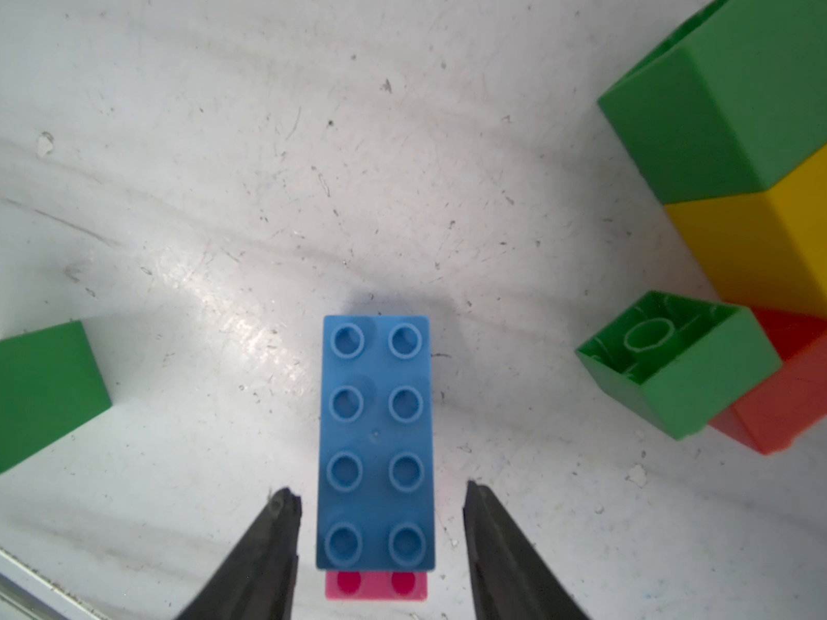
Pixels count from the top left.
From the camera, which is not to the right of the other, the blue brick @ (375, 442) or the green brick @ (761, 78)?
The blue brick.
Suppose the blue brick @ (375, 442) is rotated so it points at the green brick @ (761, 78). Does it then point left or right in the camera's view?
Right.
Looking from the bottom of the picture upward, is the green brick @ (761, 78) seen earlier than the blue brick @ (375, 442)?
No.
